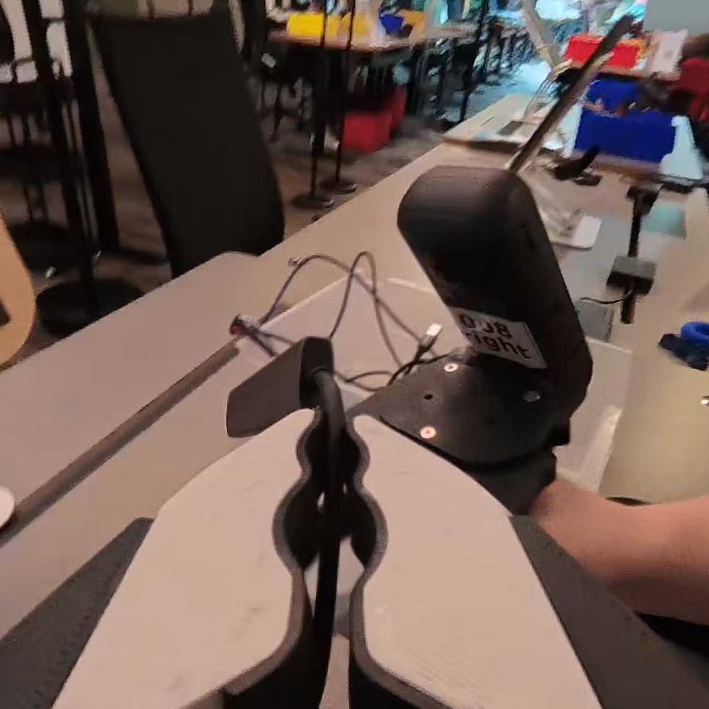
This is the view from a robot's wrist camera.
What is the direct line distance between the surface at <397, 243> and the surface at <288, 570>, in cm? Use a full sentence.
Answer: Taking depth into account, the surface at <397, 243> and the surface at <288, 570> are 106.4 centimetres apart.
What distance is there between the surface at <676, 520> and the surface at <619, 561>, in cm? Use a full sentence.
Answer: The straight-line distance between the surface at <676, 520> and the surface at <619, 561> is 8.3 centimetres.
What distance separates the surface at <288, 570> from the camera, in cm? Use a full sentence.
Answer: Judging by eye, the surface at <288, 570> is 7.9 centimetres from the camera.
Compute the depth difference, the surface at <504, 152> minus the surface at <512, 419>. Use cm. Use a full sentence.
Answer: How much farther the surface at <504, 152> is than the surface at <512, 419> from the camera: 170.9 centimetres.
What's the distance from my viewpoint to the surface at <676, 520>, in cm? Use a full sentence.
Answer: Relative to the camera, the surface at <676, 520> sits at a depth of 31.9 centimetres.
